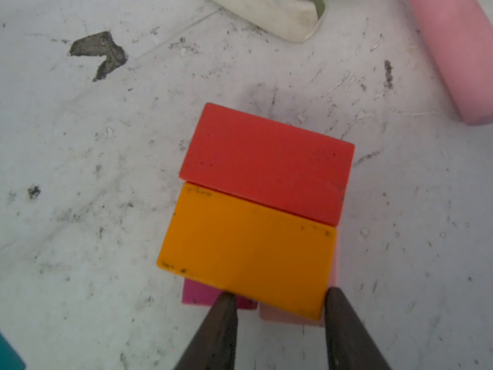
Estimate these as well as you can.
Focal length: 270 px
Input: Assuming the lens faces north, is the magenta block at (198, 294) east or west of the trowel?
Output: west
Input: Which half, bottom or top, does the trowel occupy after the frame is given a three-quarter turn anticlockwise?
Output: bottom
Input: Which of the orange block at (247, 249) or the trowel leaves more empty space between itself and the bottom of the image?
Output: the trowel
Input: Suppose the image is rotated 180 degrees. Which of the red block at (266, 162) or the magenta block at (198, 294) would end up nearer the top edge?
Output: the magenta block
